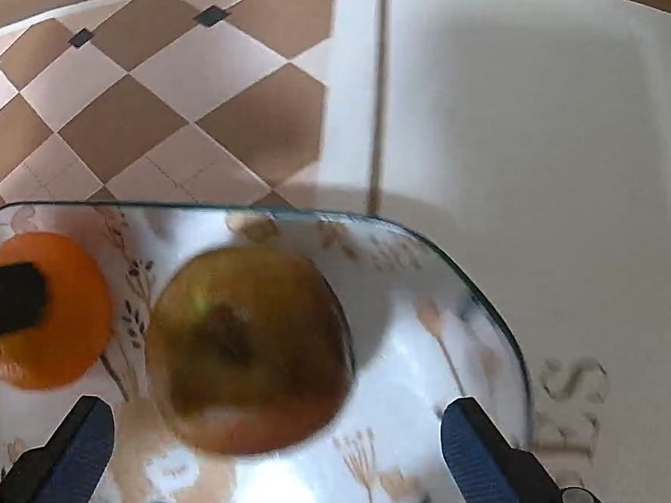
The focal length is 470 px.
Q1. Does the brownish-yellow apple measure less than 10 centimeters from side to side? Return a boolean.
A1. true

Q2. Quick one: depth of the brownish-yellow apple (cm)? Digits only.
A2. 11.7

